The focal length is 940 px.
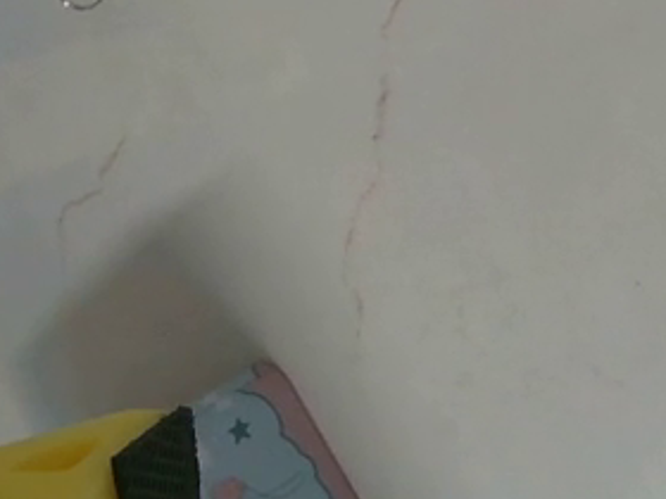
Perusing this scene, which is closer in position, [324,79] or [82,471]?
[82,471]

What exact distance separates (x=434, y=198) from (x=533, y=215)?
1.15 inches

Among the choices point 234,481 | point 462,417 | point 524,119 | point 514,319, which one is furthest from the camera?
point 234,481

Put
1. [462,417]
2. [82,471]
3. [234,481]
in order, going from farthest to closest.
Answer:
1. [234,481]
2. [462,417]
3. [82,471]

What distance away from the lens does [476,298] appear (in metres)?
0.23

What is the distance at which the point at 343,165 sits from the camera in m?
0.24

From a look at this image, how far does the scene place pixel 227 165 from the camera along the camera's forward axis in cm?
28.2

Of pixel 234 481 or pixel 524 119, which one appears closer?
pixel 524 119

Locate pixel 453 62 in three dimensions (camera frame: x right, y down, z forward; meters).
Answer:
(0.027, -0.042, 0.205)

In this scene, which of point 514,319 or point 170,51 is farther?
point 170,51

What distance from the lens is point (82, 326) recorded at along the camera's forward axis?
39.4 centimetres

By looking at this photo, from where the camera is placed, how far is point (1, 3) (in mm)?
346

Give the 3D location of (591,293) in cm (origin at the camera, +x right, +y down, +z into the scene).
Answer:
(5.6, 1.0, 20.1)

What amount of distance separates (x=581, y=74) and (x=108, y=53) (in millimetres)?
176

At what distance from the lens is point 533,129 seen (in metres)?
0.20

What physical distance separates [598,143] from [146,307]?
20.7 cm

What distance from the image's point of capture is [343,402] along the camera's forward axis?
0.28 meters

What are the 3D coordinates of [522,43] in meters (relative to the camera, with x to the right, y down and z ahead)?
(0.039, -0.043, 0.189)

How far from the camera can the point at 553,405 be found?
22.3 centimetres

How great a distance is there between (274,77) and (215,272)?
8.1 centimetres

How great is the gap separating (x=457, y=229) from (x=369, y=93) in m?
0.04

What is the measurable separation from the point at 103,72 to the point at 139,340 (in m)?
0.10

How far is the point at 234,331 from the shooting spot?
0.31 metres
